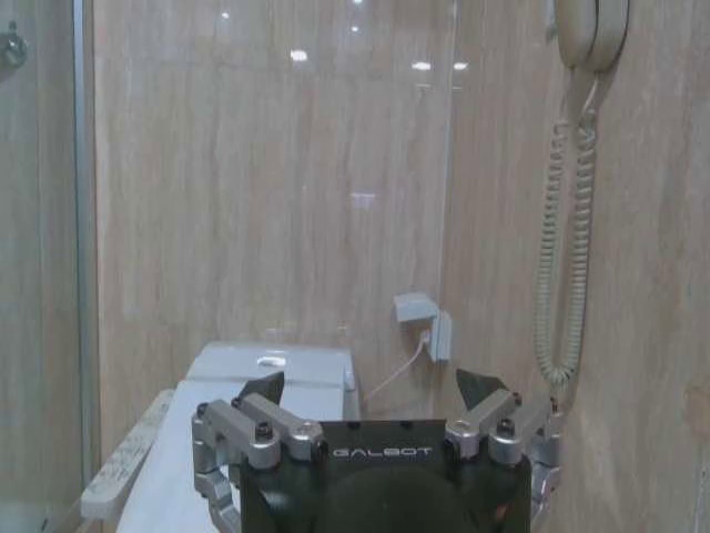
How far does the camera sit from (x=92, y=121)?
1.020 m

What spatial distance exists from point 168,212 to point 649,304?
1.122 meters

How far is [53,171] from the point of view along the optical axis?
0.960 m

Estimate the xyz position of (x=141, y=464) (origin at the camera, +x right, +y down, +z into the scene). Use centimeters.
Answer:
(-42.9, 28.3, 70.4)

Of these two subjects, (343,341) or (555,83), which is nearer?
(555,83)

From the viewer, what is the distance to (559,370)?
0.485 m

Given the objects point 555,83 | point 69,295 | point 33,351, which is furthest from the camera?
point 69,295

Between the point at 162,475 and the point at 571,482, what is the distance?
0.661 metres

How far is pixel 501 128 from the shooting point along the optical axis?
76.4 centimetres

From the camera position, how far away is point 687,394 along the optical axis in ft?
1.103

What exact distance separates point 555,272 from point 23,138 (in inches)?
45.88

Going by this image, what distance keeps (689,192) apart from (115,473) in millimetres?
914

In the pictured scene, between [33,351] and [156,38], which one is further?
[156,38]

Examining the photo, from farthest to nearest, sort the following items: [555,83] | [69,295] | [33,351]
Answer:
1. [69,295]
2. [33,351]
3. [555,83]

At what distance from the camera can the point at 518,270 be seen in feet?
2.177

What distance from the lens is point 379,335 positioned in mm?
1117

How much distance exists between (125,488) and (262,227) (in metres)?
0.597

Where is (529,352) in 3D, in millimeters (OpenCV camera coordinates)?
(291, 100, 607)

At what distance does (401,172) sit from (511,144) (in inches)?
16.42

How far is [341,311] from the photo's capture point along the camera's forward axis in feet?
3.628

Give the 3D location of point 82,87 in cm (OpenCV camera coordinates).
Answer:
(-76.8, -39.0, 98.9)

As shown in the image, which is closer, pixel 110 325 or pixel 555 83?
pixel 555 83

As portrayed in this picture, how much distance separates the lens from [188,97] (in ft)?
3.488
